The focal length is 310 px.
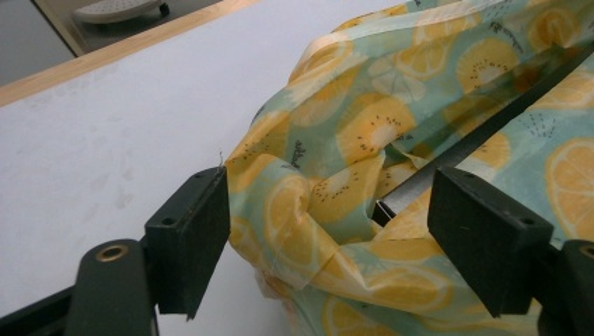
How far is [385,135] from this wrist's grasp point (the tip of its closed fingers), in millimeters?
63

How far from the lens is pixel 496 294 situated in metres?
0.070

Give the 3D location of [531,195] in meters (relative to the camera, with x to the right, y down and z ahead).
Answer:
(0.087, 0.010, 0.112)

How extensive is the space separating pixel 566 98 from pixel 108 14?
1.890 meters

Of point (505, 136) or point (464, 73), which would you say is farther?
point (464, 73)

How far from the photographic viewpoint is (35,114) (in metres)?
0.279

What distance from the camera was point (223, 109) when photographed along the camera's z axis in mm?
259

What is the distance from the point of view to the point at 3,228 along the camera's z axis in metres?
0.206

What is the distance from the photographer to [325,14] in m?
0.338

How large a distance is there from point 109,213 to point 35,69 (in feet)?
4.322

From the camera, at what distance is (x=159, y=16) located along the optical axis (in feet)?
5.341

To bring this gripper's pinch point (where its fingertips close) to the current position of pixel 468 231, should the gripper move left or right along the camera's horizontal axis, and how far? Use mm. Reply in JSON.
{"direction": "right", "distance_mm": 35}

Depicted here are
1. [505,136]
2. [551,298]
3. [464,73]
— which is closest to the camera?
[551,298]

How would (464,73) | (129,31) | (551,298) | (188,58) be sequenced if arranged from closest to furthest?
(551,298) → (464,73) → (188,58) → (129,31)

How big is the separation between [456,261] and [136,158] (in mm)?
228

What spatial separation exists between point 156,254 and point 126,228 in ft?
0.509

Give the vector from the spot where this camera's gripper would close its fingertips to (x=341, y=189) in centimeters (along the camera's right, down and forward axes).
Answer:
(1.1, 0.3, 3.1)

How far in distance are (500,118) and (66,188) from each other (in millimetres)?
293

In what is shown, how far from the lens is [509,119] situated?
16.9cm

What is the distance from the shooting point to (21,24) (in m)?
1.031

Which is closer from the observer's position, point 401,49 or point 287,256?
point 287,256

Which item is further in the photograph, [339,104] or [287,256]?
[339,104]

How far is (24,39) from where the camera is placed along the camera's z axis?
105.8cm

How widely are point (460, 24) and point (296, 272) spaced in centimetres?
17.3

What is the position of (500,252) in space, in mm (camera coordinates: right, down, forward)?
(46, 19, 69)

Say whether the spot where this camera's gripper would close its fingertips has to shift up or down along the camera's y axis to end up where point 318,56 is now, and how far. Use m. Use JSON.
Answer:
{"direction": "up", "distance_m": 0.064}

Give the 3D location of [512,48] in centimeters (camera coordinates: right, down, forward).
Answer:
(13.5, -7.5, 18.9)
